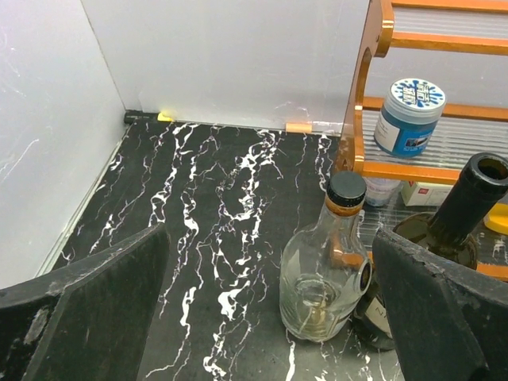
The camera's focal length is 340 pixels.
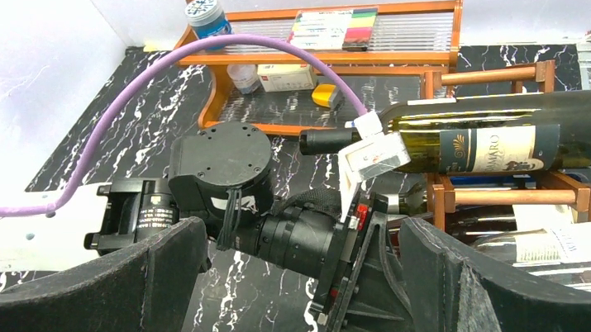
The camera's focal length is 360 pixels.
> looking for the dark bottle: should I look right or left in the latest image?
right
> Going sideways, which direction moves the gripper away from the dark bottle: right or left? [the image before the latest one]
left
